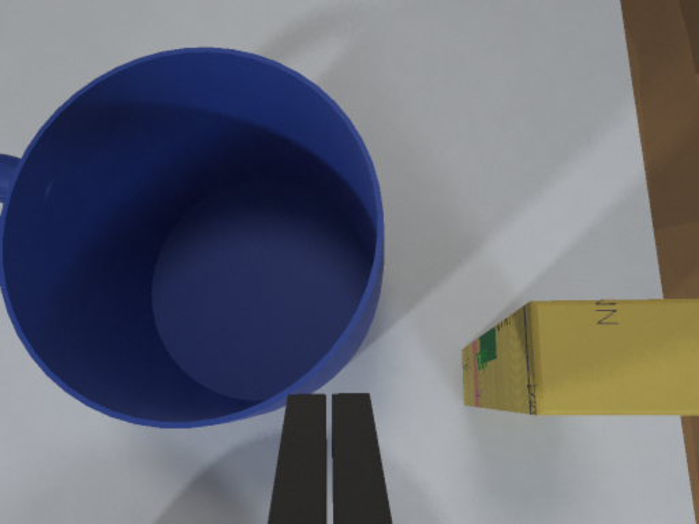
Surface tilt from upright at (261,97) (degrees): 1
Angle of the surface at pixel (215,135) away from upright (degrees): 3
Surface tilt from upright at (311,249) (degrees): 90
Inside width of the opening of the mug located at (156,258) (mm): 79
